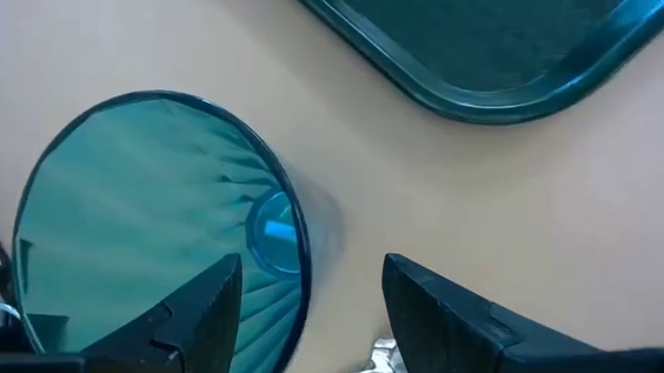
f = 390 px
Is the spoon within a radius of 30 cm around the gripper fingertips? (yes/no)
Yes.

